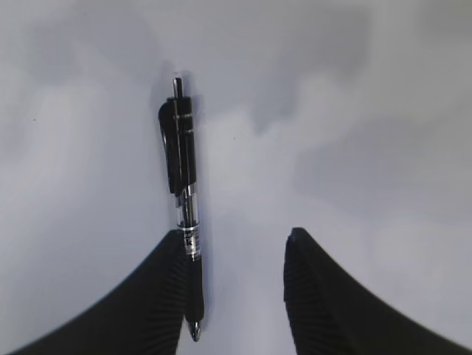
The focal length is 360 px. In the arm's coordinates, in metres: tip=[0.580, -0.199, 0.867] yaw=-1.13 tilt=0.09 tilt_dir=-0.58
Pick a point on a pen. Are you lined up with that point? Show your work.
Pen: pixel (185, 178)
Spot straight below the gripper: (220, 161)
Error right in the picture: about -0.019 m
Error up in the picture: about -0.004 m
Picture right, in the arm's axes = (cos(yaw), sin(yaw)) = (cos(-1.13), sin(-1.13)) = (0.427, -0.904)
Picture up, in the arm's axes = (-sin(yaw), cos(yaw)) = (0.904, 0.427)
Move = error right * picture right + error up * picture up = -0.019 * (0.427, -0.904) + (-0.004) * (0.904, 0.427) = (-0.012, 0.015) m
New position = tip + move = (0.580, -0.199) + (-0.012, 0.015) = (0.568, -0.184) m
Distance to move = sqrt((-0.012)^2 + 0.015^2) = 0.019 m
Lined up (within 0.02 m)? 0.019 < 0.02, so yes
